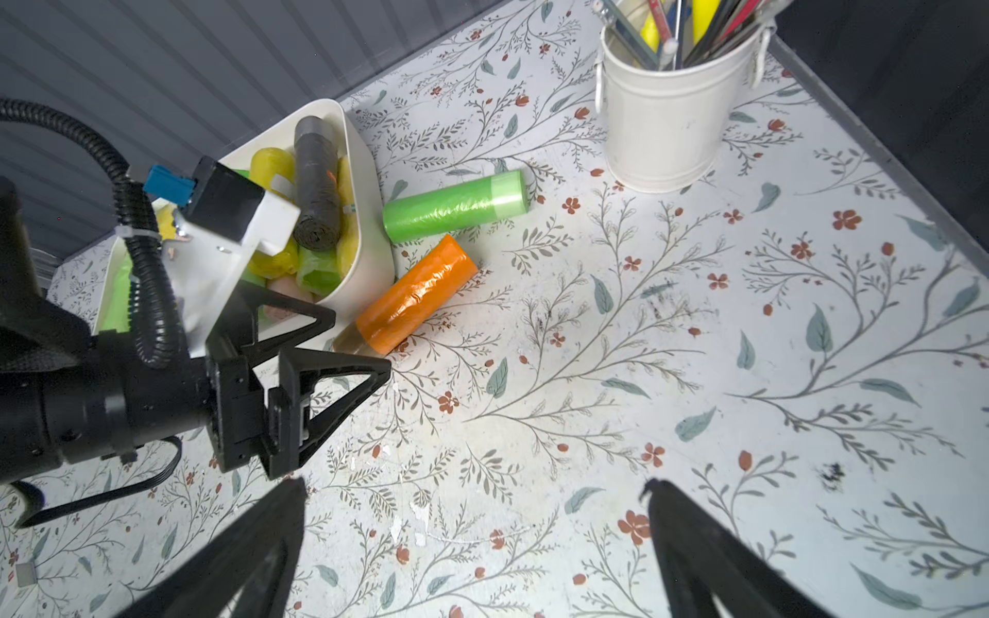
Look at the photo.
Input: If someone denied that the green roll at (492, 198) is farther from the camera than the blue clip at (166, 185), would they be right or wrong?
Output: wrong
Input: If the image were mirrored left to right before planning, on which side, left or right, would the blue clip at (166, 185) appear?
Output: right
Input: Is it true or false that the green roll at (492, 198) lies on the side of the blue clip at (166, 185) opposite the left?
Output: true
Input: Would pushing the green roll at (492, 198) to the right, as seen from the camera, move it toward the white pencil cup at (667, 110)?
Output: yes
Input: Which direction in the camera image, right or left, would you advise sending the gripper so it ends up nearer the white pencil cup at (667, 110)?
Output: right
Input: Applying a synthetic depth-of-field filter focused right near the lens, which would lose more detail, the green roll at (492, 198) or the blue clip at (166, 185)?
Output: the green roll
